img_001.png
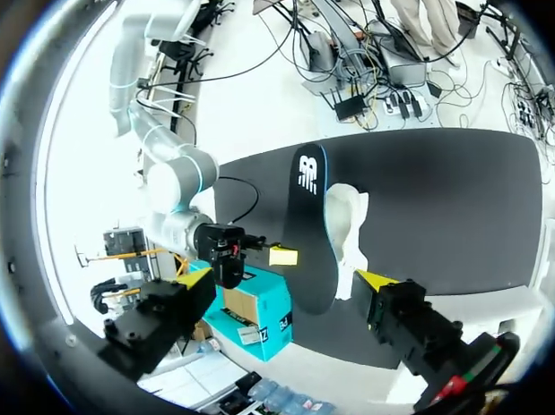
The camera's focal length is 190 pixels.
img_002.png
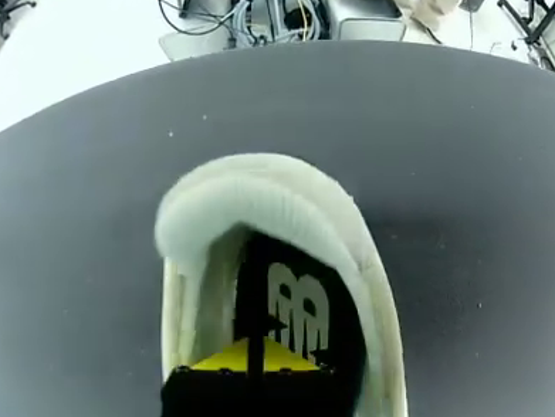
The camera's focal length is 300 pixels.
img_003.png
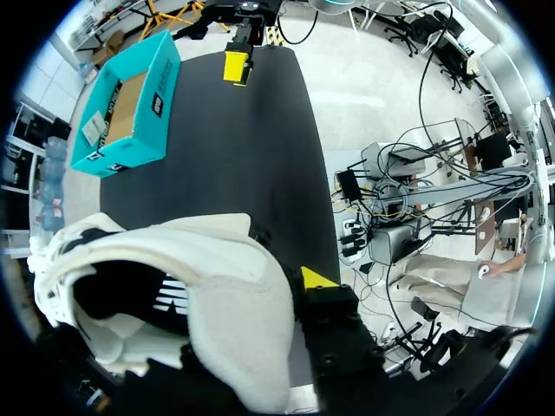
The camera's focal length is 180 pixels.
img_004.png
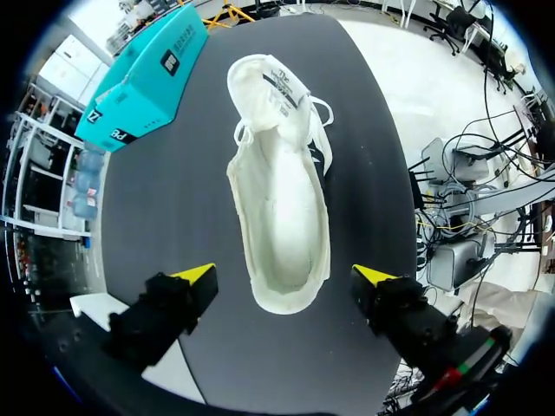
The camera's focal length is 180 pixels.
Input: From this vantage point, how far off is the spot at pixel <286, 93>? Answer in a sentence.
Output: The camera depth at the spot at pixel <286, 93> is 0.111 metres.
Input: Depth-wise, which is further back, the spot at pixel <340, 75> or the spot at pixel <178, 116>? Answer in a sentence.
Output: From the camera's viewpoint, the farther of the spot at pixel <340, 75> and the spot at pixel <178, 116> is the spot at pixel <178, 116>.
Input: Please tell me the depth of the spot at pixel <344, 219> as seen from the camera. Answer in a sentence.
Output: In this image, the depth of the spot at pixel <344, 219> is roughly 0.226 metres.
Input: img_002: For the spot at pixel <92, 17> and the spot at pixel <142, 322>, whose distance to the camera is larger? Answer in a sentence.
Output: Depth comparison of the spot at pixel <92, 17> and the spot at pixel <142, 322>: the farther is the spot at pixel <92, 17>.
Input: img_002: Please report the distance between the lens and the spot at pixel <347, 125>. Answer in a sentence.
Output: From where the picture was taken, the spot at pixel <347, 125> is about 0.184 metres away.
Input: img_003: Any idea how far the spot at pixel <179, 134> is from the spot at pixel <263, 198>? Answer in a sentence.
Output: The distance from the spot at pixel <179, 134> to the spot at pixel <263, 198> is 0.290 metres.
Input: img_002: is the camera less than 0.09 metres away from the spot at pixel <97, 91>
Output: No.
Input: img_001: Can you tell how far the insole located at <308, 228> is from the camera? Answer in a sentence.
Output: Along the camera's viewing axis, the insole located at <308, 228> is 0.266 metres out.
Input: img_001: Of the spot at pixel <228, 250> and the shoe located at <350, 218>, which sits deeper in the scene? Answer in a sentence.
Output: Comparing how far the spot at pixel <228, 250> and the shoe located at <350, 218> are from the camera, the farther is the shoe located at <350, 218>.
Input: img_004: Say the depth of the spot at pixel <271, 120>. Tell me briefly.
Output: The spot at pixel <271, 120> sits 0.146 metres from the camera.
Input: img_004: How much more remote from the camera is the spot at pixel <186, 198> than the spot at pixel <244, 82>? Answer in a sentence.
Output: The range offset of the spot at pixel <186, 198> beyond the spot at pixel <244, 82> is 0.163 metres.
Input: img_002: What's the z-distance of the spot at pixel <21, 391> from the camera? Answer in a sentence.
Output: The camera depth at the spot at pixel <21, 391> is 0.160 metres.
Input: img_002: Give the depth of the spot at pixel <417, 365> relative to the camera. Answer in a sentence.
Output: The estimated depth of the spot at pixel <417, 365> from the camera is 0.149 metres.
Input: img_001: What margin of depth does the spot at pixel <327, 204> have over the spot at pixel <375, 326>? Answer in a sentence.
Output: How much farther the spot at pixel <327, 204> is than the spot at pixel <375, 326> from the camera: 0.333 metres.
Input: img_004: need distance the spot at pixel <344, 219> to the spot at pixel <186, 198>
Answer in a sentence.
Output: The vector from the spot at pixel <344, 219> to the spot at pixel <186, 198> has a length of 0.243 metres.
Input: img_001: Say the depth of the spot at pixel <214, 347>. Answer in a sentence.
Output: The spot at pixel <214, 347> appears at a camera distance of 2.478 metres.
